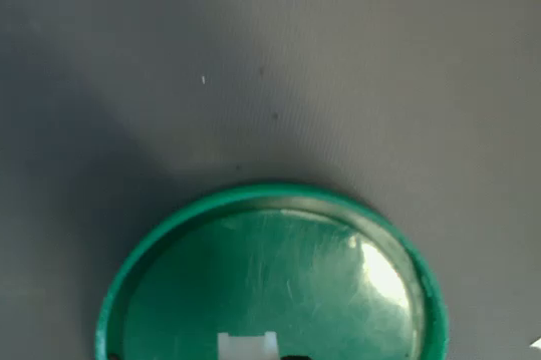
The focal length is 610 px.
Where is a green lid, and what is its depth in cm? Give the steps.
Location: (319, 291)
Edge pixels: (99, 312), (447, 325)
Size in the image = sqrt((447 - 99)^2 + (325 - 312)^2) = 348 px
Actual size ≈ 8.8 cm
Depth = focal length * actual size / size in the image = 610 * 8.8 / 348 = 15.4 cm
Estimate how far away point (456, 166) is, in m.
0.144
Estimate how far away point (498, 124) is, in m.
0.140
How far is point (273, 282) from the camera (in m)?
0.151
